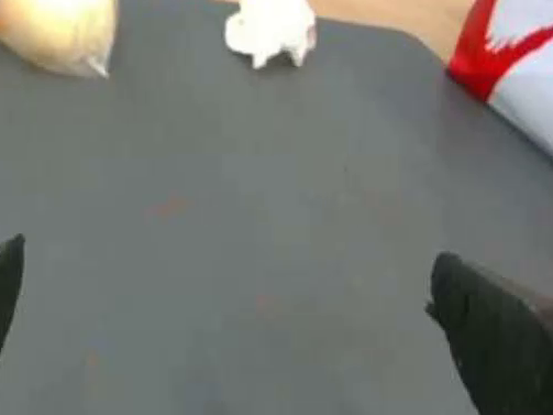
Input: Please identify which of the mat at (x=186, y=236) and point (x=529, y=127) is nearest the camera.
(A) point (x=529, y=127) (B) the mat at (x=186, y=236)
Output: B
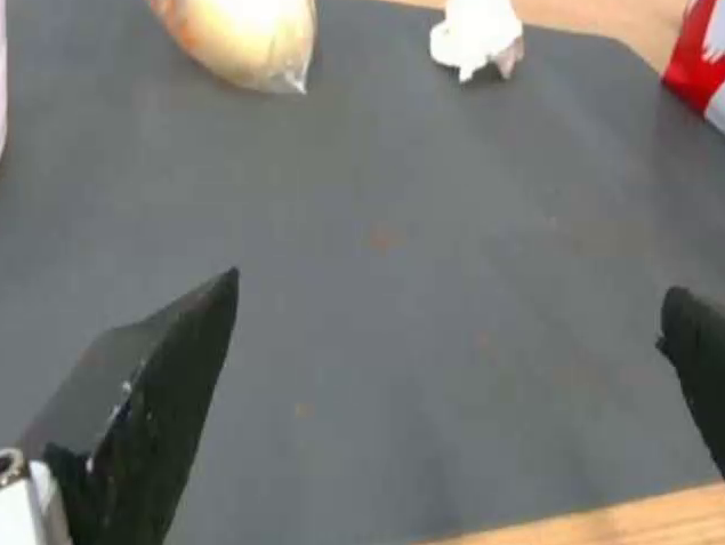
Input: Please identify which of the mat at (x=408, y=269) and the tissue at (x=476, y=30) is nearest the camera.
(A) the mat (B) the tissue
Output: A
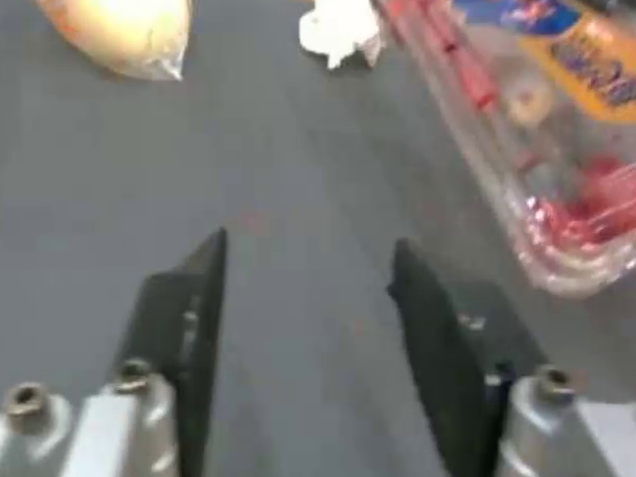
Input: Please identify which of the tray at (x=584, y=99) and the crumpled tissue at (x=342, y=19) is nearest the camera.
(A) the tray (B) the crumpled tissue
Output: A
